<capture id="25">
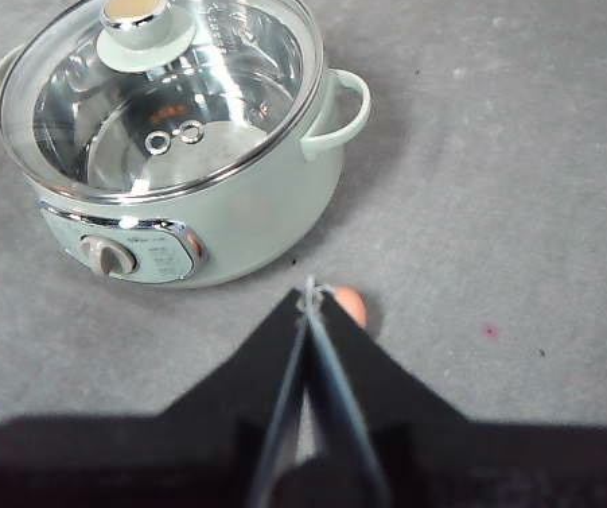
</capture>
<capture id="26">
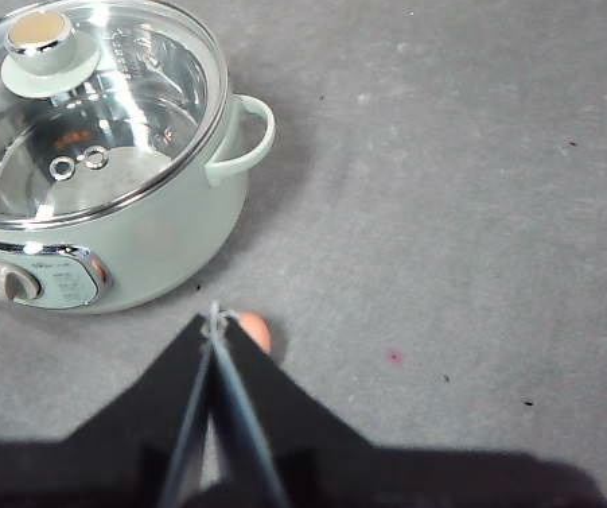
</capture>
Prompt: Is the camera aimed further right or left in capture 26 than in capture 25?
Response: right

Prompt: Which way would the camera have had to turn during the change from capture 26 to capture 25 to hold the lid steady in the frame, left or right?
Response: right

